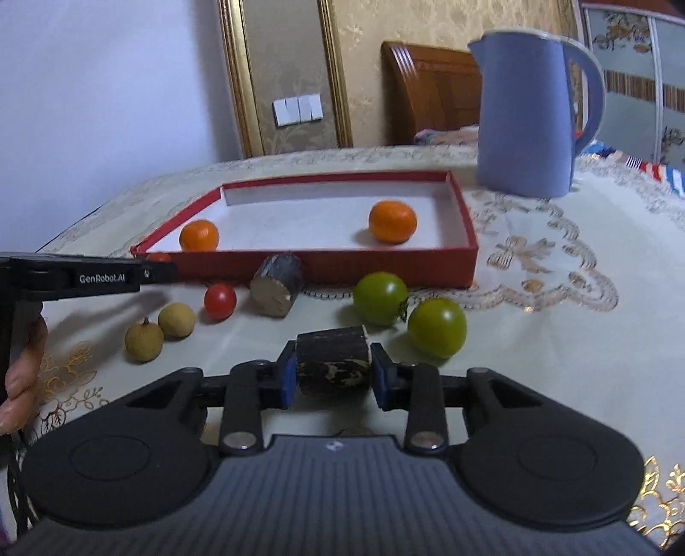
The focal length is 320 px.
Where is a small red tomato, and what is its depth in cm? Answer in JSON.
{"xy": [220, 300], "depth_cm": 22.3}
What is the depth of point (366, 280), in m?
0.202
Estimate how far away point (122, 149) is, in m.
0.845
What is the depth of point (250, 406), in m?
0.071
